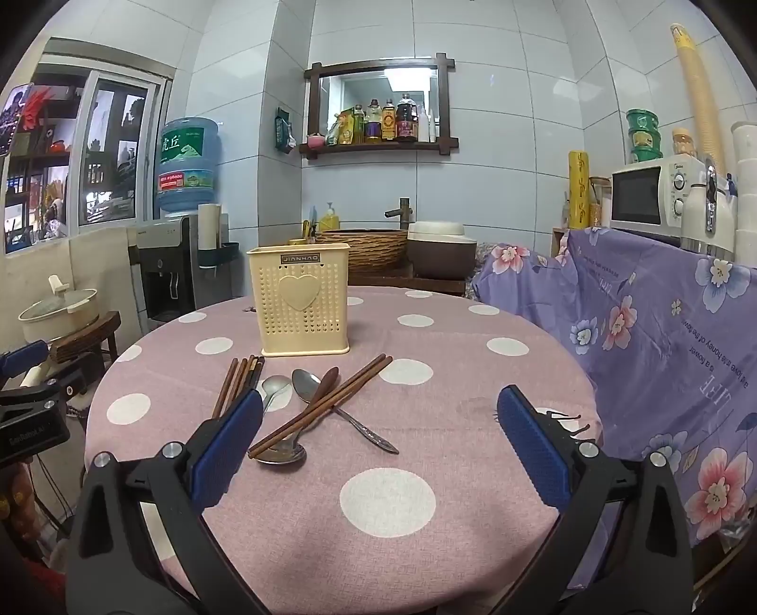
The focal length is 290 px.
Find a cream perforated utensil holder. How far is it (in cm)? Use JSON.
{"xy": [298, 283], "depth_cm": 38.1}
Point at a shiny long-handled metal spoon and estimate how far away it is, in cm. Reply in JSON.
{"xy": [306, 383], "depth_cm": 32.1}
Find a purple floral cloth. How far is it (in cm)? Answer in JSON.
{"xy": [624, 297], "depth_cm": 60.8}
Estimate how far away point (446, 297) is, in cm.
72.3
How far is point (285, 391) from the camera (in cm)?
32.0
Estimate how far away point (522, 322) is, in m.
0.548
